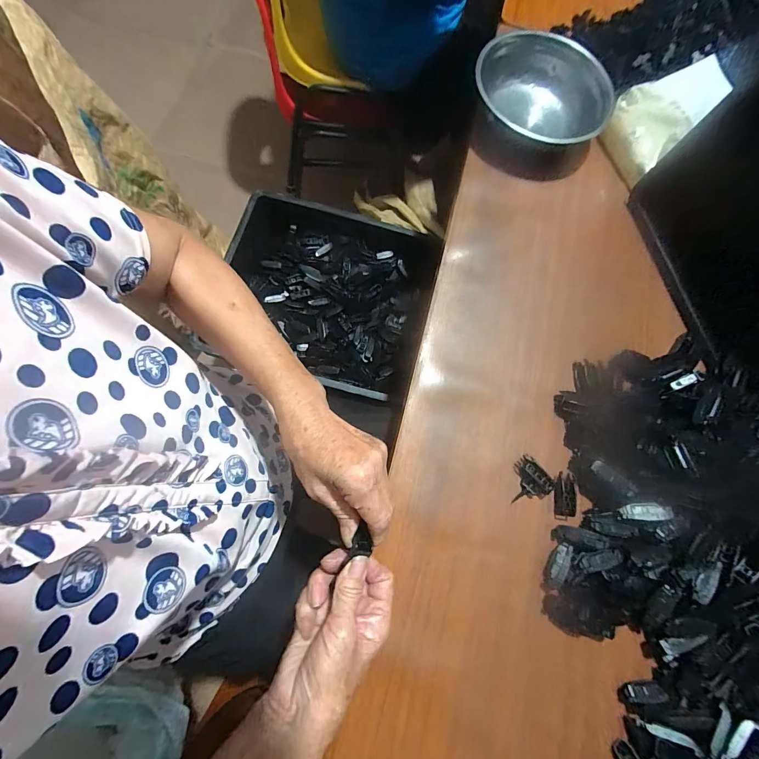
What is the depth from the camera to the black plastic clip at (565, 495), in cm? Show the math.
Opposite edges: (566, 472), (566, 519)
Actual span across the view ≈ 5.4 cm
Span in pixels = 519 − 472 = 47 px
Focal length ≈ 340 px
Distance from the camera = focal length × actual span ÷ span in pixels = 340 × 5.4 ÷ 47 = 39.1 cm
